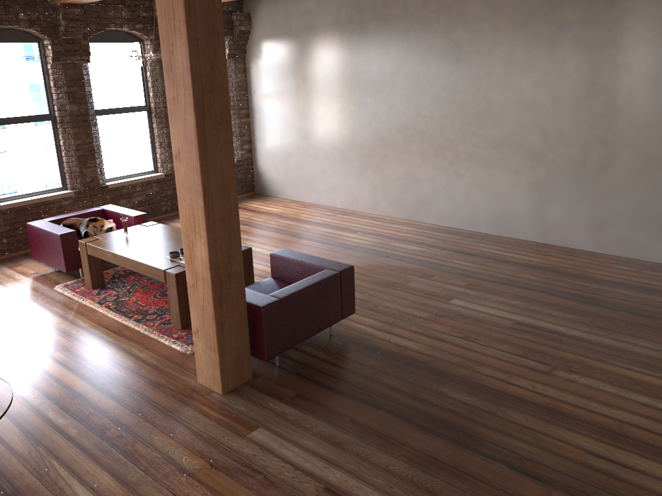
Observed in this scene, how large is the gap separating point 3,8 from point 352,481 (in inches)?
268

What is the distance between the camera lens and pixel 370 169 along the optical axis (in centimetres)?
868

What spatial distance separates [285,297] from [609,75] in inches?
176

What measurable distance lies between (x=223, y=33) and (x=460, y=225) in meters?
5.06

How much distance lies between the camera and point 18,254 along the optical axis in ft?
24.5

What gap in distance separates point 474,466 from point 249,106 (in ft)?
26.1

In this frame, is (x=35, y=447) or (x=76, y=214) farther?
(x=76, y=214)

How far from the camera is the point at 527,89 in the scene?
6867 mm

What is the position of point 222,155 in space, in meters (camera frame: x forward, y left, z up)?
(3.79, 0.72, 0.44)

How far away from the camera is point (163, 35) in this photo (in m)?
3.60

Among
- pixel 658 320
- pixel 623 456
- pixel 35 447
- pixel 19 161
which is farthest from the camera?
pixel 19 161

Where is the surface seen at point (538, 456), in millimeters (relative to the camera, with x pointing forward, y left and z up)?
(3367, -1222, -1385)

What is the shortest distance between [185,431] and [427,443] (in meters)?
1.55

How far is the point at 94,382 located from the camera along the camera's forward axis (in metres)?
4.36

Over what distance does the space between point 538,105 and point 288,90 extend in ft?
13.7

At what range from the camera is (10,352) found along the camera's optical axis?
4.86 meters

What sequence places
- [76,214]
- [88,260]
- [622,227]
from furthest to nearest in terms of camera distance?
[76,214] → [622,227] → [88,260]

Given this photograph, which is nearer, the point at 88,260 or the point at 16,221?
the point at 88,260

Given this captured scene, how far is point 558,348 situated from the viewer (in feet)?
15.1

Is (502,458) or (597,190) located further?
(597,190)

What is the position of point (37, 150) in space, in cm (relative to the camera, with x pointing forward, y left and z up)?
(766, 392, 95)

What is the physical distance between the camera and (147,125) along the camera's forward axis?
8846mm

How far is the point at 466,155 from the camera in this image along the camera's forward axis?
24.9 ft
